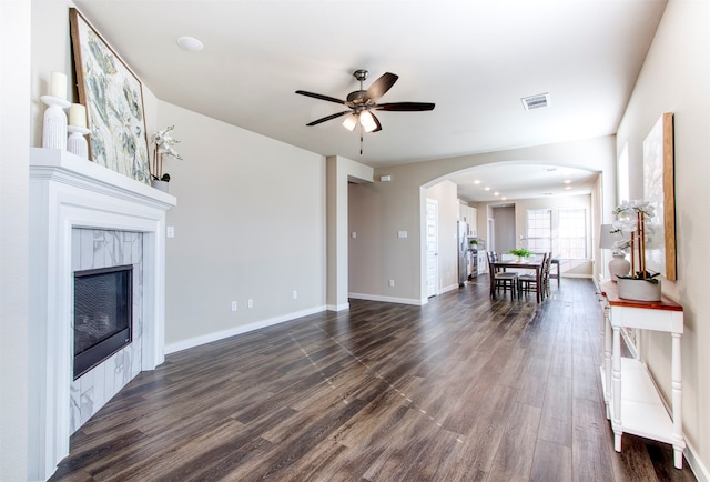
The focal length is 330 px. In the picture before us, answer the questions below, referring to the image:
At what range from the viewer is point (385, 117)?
3.98 meters

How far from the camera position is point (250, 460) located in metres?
1.83

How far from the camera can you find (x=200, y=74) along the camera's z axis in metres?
3.01

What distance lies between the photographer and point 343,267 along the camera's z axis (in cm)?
593

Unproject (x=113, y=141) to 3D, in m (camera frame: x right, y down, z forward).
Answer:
(-1.90, -0.78, 2.58)

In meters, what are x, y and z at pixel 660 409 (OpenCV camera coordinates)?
(1.90, 1.04, 2.03)

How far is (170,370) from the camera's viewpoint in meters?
3.10

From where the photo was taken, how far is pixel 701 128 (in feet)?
5.35

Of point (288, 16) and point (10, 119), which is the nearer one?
point (10, 119)

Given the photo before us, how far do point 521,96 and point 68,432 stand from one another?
4568 mm

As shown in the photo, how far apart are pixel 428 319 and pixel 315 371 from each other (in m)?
2.58

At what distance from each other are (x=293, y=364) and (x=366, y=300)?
3727 millimetres

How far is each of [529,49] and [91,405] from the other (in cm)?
420

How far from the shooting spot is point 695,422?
1.74 m

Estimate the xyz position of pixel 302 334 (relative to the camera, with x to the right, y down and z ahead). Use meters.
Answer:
(-0.69, 1.23, 4.31)

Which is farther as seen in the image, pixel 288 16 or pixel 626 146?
pixel 626 146

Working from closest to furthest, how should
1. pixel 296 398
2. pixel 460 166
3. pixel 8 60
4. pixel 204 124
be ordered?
pixel 8 60
pixel 296 398
pixel 204 124
pixel 460 166

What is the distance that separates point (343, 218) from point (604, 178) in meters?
4.01

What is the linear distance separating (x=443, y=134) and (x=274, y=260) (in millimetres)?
3047

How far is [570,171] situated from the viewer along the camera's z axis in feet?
23.5

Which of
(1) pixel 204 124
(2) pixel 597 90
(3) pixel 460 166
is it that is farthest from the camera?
(3) pixel 460 166

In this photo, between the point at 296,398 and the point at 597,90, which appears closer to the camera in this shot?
the point at 296,398

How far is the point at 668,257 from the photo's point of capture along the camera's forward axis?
2.08m
